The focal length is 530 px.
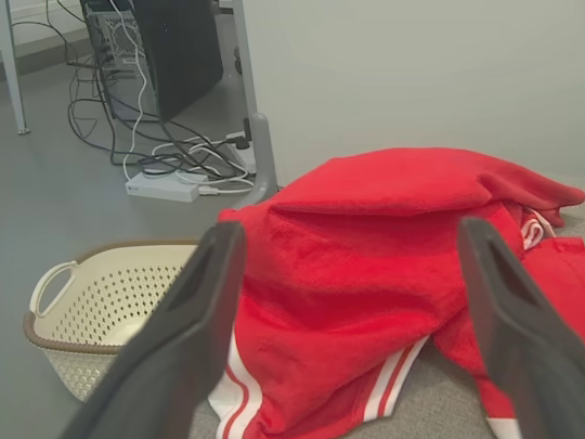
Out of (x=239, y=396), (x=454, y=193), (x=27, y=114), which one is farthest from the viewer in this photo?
(x=27, y=114)

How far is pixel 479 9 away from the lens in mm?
739

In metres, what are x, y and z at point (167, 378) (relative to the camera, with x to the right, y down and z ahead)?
(-0.017, 0.022, 0.076)

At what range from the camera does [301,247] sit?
0.287m

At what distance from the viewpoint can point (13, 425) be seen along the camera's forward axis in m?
0.818

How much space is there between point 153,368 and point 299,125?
101.3cm

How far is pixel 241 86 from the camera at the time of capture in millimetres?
2191

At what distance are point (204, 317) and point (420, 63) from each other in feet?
2.727

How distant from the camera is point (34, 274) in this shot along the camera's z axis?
1.159 metres

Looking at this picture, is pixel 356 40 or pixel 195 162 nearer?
pixel 356 40

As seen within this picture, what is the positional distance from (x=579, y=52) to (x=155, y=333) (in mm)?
772

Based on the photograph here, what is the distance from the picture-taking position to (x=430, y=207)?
27.4 cm

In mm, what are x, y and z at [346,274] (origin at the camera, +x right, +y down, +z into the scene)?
(29, 30, 286)

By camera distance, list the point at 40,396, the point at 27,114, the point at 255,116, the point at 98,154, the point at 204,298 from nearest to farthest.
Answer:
the point at 204,298 < the point at 40,396 < the point at 255,116 < the point at 98,154 < the point at 27,114

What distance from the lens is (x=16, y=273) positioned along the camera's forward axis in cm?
117.1

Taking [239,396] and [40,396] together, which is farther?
[40,396]

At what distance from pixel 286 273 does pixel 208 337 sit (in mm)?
203

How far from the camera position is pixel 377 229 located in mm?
290

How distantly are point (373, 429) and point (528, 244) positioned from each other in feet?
0.482

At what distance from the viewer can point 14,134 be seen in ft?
6.323

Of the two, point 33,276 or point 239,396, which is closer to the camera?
point 239,396

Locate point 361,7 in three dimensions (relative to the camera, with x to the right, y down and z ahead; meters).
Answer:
(0.113, -0.349, 0.855)

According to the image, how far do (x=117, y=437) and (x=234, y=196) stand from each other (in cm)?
129.1
